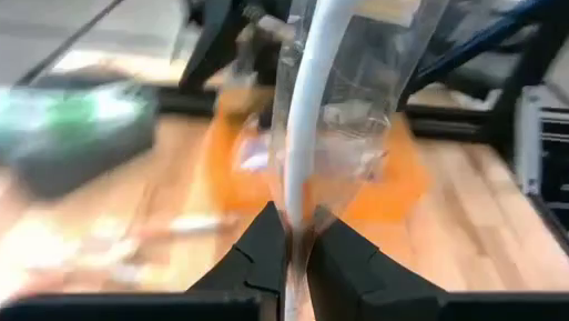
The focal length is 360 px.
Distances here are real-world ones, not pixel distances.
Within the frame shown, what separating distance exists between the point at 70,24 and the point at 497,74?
3.128 metres

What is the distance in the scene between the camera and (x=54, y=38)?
8.416ft

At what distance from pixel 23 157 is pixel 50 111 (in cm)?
7.1

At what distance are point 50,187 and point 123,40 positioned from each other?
2.624 meters

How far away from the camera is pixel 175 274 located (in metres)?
0.353

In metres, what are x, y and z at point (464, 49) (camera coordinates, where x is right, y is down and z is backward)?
(0.241, -0.150, -0.496)

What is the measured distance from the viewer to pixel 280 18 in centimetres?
25.1

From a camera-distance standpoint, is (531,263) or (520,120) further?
(520,120)

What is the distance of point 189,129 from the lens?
535 millimetres

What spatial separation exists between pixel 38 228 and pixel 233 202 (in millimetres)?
214

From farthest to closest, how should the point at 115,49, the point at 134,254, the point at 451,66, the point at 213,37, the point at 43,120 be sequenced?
the point at 115,49, the point at 451,66, the point at 43,120, the point at 134,254, the point at 213,37

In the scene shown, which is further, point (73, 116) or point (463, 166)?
point (463, 166)

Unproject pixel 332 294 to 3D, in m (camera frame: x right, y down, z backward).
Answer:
(0.010, 0.028, -0.075)

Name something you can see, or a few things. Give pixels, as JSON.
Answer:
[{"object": "clear wrapper", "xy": [291, 217]}]

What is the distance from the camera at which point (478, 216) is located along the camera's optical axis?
46.6 cm

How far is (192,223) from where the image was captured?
39.7cm

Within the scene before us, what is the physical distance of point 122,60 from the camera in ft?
2.213

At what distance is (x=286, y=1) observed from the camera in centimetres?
24.7
